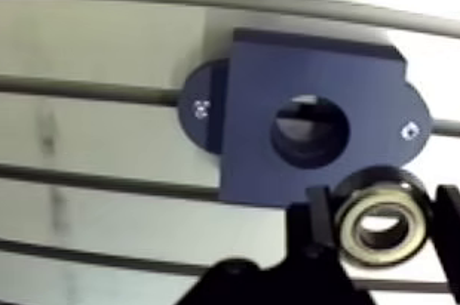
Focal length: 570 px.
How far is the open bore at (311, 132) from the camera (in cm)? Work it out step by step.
Physical size ≈ 3.4 cm
Opposite edges: (270, 132), (347, 132)
Size in the image = 347 − 270 = 77 px
Distance from the camera = focal length × physical size / size in the image = 570 × 3.4 / 77 = 25.2 cm
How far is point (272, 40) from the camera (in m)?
0.236
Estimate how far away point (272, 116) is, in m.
0.243
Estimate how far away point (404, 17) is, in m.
0.256
